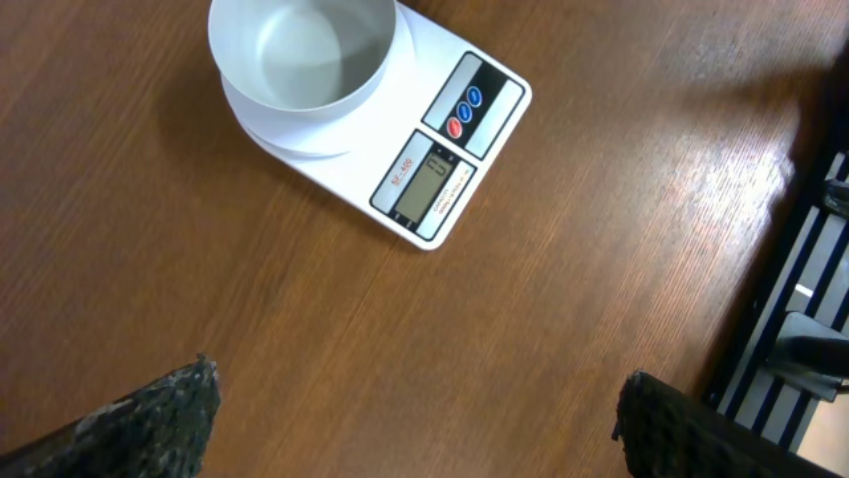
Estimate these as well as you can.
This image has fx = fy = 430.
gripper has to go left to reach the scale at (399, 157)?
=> yes
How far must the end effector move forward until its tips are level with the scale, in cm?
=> 24.6
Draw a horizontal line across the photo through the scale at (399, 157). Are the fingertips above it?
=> no
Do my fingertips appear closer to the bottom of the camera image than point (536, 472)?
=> no
